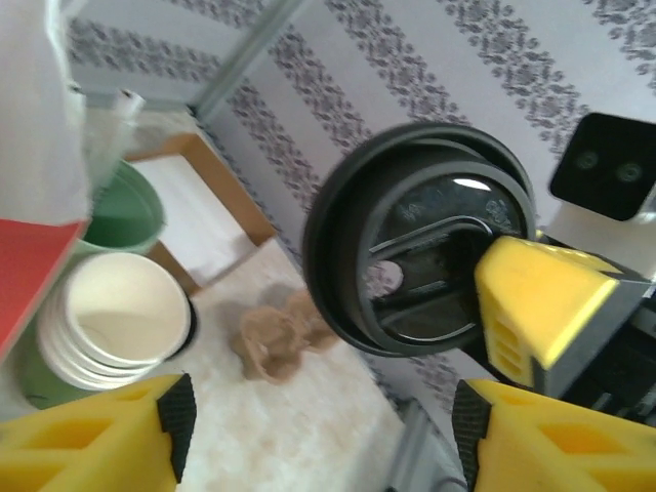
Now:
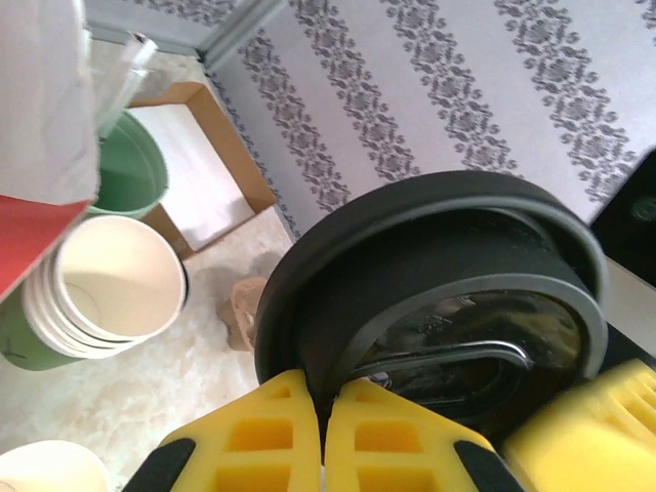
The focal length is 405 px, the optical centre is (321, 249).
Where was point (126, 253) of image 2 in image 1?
[131, 287]
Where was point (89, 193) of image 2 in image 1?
[82, 213]
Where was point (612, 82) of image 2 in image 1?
[578, 77]
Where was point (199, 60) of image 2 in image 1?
[191, 115]
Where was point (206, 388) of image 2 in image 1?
[225, 421]
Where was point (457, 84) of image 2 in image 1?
[433, 101]
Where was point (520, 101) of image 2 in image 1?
[495, 108]
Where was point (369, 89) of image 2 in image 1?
[352, 118]
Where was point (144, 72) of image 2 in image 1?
[134, 123]
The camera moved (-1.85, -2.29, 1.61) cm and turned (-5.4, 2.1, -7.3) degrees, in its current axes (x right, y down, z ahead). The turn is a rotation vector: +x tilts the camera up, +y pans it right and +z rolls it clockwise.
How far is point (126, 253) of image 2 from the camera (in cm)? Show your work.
Match in image 1: (131, 287)
Lens distortion: small
Corrected for the turn = (131, 287) rotated by (5.4, -2.1, 7.3) degrees = (112, 223)
Disparity in y = 223 − 253 = -30 px
Pixels from centre = 223 − 249 = -26 px
Depth = (focal length × move down − pixels from centre × move ahead) / disparity = (405 × (-2.29) − (-26) × 1.61) / (-30) = (-927.45 − (-41.86)) / (-30) = -885.59 / (-30) = 29.5 cm
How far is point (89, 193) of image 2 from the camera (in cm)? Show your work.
Match in image 1: (82, 213)
Lens distortion: small
Corrected for the turn = (82, 213) rotated by (5.4, -2.1, 7.3) degrees = (67, 140)
Disparity in y = 140 − 193 = -53 px
Pixels from centre = 140 − 249 = -109 px
Depth = (focal length × move down − pixels from centre × move ahead) / disparity = (405 × (-2.29) − (-109) × 1.61) / (-53) = (-927.45 − (-175.49)) / (-53) = -751.96 / (-53) = 14.2 cm
